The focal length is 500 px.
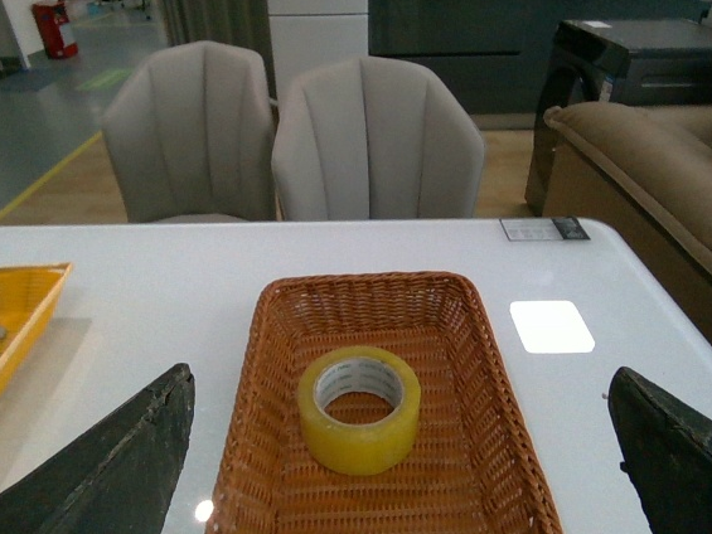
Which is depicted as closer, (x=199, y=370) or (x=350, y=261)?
(x=199, y=370)

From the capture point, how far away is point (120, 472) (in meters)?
0.073

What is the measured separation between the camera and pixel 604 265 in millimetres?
739

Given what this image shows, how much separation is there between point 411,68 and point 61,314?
80.3 cm

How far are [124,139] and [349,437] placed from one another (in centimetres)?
118.5

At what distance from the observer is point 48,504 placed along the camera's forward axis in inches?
2.49

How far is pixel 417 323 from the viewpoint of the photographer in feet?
1.930

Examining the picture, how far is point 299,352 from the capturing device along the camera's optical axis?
55.6 cm

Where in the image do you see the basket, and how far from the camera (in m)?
(250, 465), 0.402 m

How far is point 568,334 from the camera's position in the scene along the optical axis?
60.4 cm

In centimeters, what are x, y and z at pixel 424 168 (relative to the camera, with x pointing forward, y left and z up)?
(111.2, -15.1, 21.9)

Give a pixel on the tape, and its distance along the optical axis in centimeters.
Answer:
(358, 408), 49.2 centimeters

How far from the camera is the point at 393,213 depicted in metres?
1.185

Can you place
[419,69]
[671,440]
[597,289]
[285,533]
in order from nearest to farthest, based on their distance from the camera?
[671,440] → [285,533] → [597,289] → [419,69]

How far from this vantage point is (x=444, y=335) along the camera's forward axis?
1.879ft

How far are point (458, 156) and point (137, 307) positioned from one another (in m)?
0.682

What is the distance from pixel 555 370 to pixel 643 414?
1.641 feet

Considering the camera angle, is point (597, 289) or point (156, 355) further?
point (597, 289)

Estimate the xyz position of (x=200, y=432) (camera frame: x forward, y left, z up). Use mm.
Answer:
(483, 149, -160)
